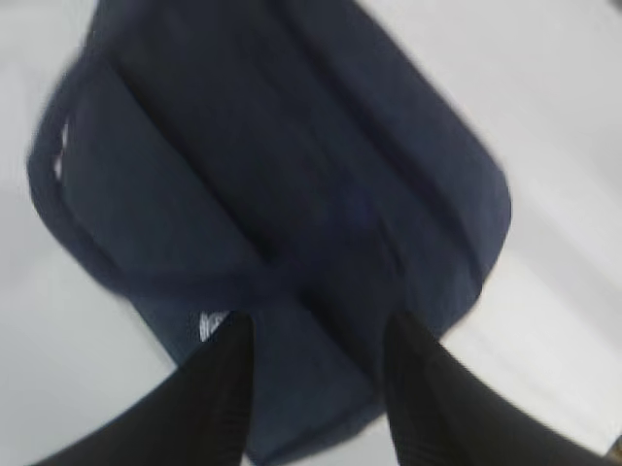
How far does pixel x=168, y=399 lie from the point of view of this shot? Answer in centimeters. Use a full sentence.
In this image, the depth of pixel x=168, y=399 is roughly 7.9 centimeters.

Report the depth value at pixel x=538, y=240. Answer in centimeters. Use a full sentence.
Looking through the camera, pixel x=538, y=240 is about 44.8 centimeters away.

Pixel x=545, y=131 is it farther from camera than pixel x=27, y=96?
yes

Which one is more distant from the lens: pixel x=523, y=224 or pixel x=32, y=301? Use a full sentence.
Of pixel x=523, y=224 and pixel x=32, y=301, the one farther from the camera is pixel x=523, y=224.

